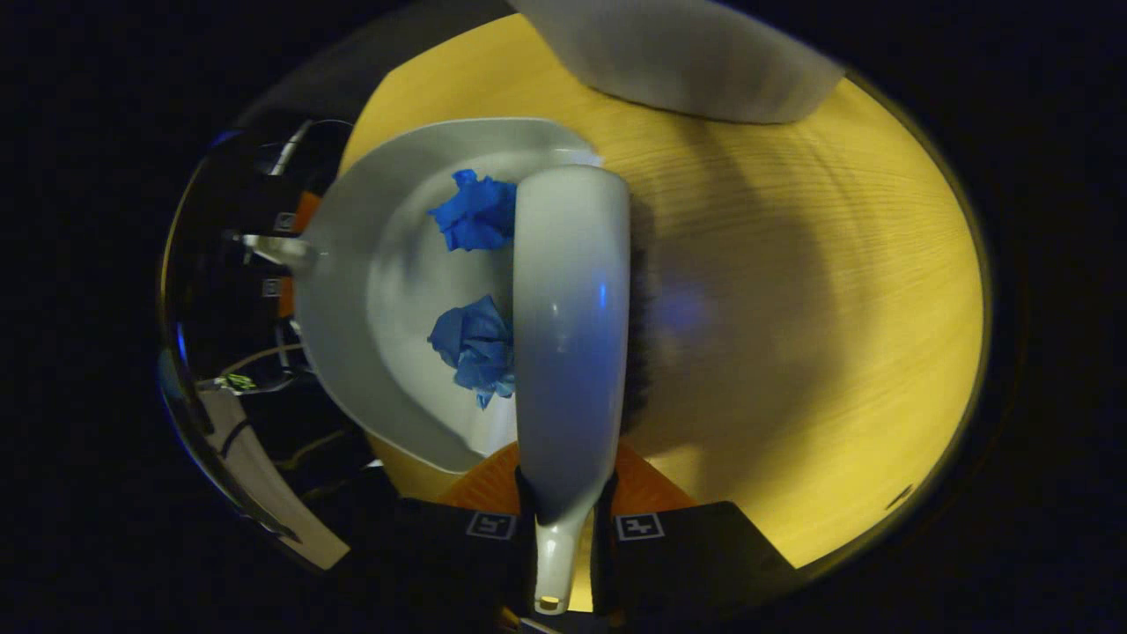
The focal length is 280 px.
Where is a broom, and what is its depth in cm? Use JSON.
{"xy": [570, 300], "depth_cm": 7.9}
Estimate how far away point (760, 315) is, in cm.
10.2
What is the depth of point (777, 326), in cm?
10.0
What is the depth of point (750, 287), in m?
0.10
